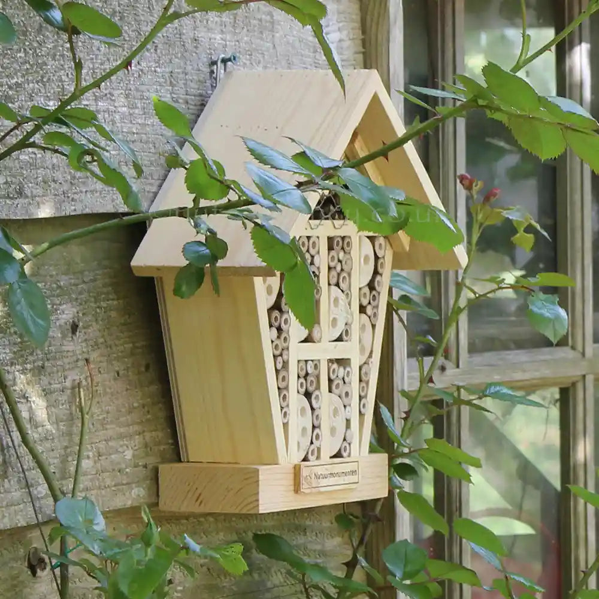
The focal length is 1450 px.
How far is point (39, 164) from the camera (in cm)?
97.5
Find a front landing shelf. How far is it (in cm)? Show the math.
Pixel: (271, 486)
Endpoints: (158, 491), (388, 478)
Size in the image = √((388 - 158)² + (491 - 478)²) = 230 px
True size ≈ 16.0 cm
Distance from the camera = focal length × true size / size in the image = 1450 × 16.0 / 230 = 100.9 cm
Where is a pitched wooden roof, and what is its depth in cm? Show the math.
Pixel: (316, 130)
Endpoints: (160, 190), (402, 132)
Size in the image = √((402 - 160)² + (190 - 132)²) = 249 px
True size ≈ 17.4 cm
Distance from the camera = focal length × true size / size in the image = 1450 × 17.4 / 249 = 101.3 cm
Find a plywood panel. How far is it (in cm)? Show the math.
Pixel: (221, 375)
Endpoints: (205, 286), (239, 462)
Size in the image = √((239 - 205)² + (462 - 286)²) = 179 px
True size ≈ 12.3 cm
Distance from the camera = focal length × true size / size in the image = 1450 × 12.3 / 179 = 99.6 cm
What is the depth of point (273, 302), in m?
0.989
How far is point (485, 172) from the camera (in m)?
1.338
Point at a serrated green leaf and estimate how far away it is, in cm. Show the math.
Pixel: (29, 310)
Endpoints: (18, 279), (41, 345)
Size in the image = √((41 - 18)² + (345 - 279)²) = 70 px
True size ≈ 3.9 cm
Distance from the camera = focal length × true size / size in the image = 1450 × 3.9 / 70 = 80.8 cm
